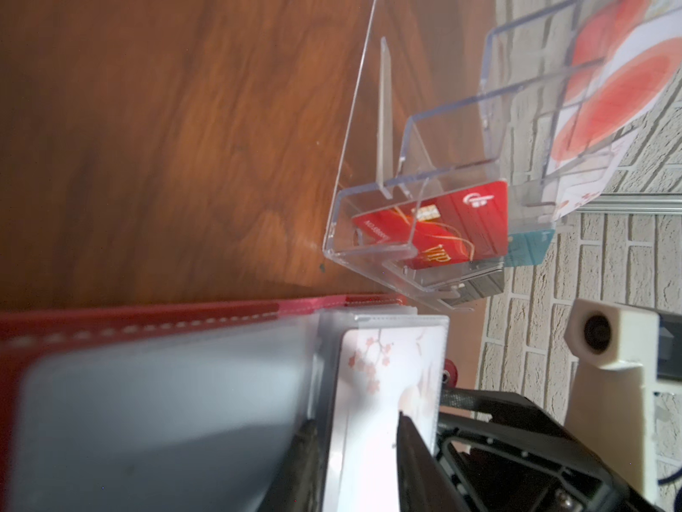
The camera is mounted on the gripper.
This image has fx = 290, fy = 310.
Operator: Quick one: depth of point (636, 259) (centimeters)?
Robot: 62.4 cm
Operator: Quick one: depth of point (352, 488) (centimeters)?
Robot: 8.8 cm
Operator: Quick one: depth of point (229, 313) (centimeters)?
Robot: 7.1 cm
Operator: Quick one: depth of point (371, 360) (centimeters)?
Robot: 9.1 cm
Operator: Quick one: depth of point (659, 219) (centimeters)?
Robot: 62.5 cm
